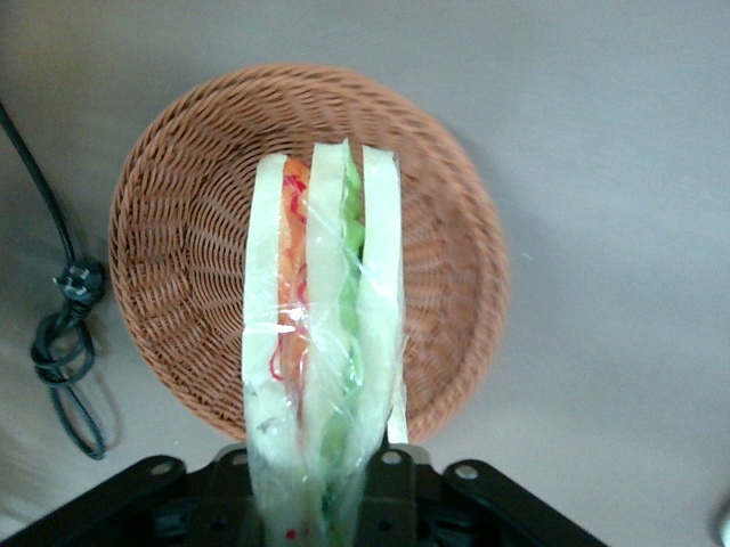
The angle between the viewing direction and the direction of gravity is 20 deg.
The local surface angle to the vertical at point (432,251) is 88 deg.
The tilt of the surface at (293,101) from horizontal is 59 deg.
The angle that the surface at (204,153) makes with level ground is 60 deg.
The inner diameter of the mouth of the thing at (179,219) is 26.5 cm.
